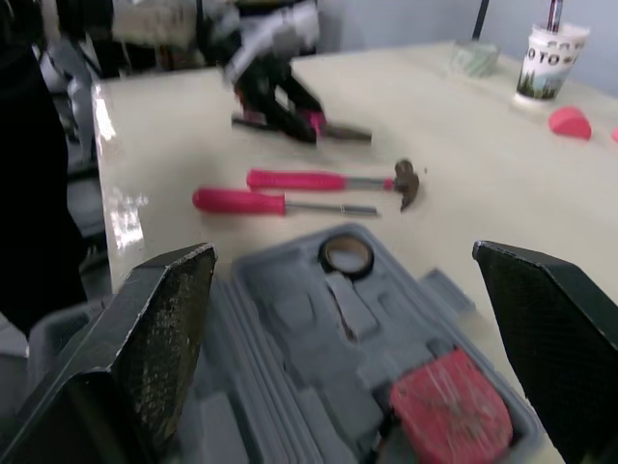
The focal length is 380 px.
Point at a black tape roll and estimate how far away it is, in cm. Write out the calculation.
Pixel: (346, 242)
Opposite edges: (319, 248), (373, 263)
Apparent span = √((373 - 319)² + (263 - 248)²) = 56 px
Actual span ≈ 4.5 cm
Distance from the camera = focal length · actual span / apparent span = 380 · 4.5 / 56 = 30.5 cm
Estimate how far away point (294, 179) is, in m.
0.389
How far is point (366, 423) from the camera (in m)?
0.213
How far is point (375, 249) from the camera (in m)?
0.313
